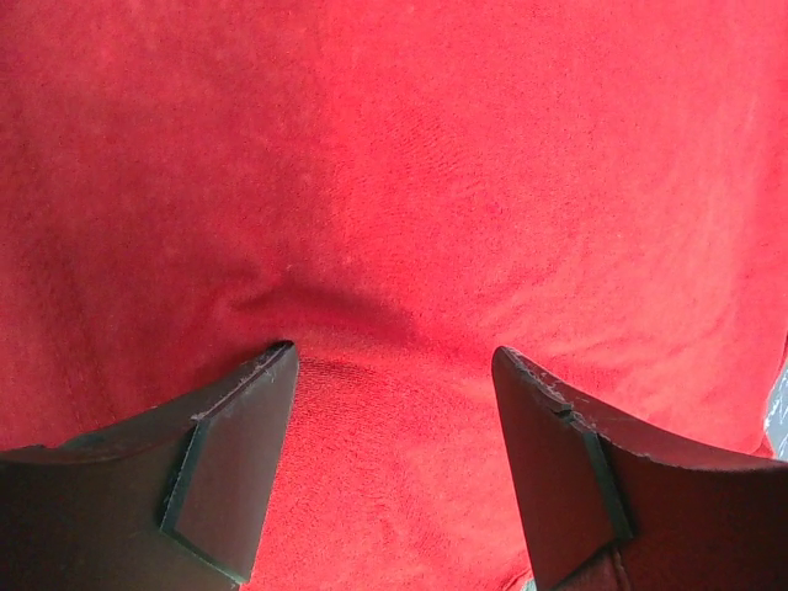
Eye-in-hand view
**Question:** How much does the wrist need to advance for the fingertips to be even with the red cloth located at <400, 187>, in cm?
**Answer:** 5.0

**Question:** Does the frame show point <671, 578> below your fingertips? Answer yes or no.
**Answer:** yes

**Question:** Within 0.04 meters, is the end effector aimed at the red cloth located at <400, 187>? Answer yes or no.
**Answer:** yes

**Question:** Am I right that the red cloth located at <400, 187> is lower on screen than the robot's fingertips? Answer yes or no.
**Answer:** no

